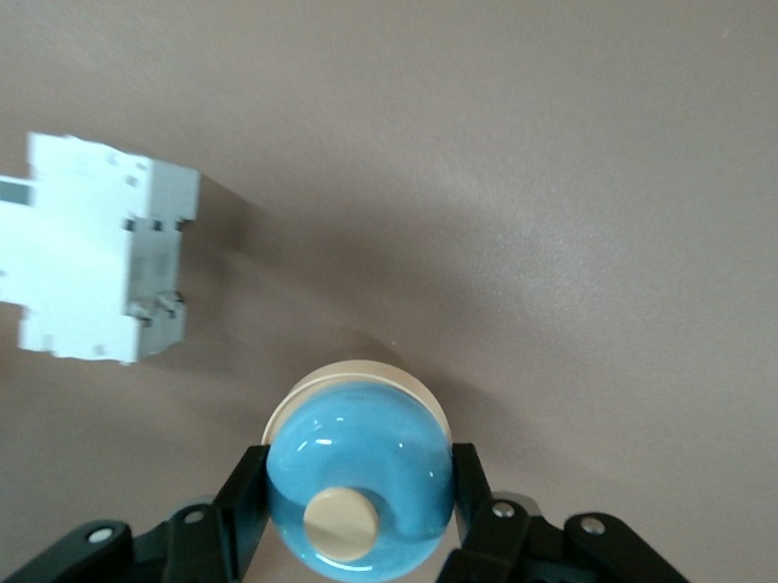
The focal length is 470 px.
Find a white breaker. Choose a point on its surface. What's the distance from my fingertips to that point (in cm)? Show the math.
Where the fingertips would meet: pixel (360, 464), depth: about 16.4 cm
White breaker: pixel (90, 230), depth: about 16.2 cm
Forward = object depth - fingertip depth = 16.2 - 16.4 = -0.2 cm
Right of the fingertips: about -9.4 cm
Down from the fingertips: about -8.2 cm
Straight-line distance = sqrt(forward^2 + right^2 + down^2) = sqrt((-0.2)^2 + (-9.4)^2 + (-8.2)^2) = 12.5 cm
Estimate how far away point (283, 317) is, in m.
0.198
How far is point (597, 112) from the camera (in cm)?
17.9
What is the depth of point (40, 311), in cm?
16.7
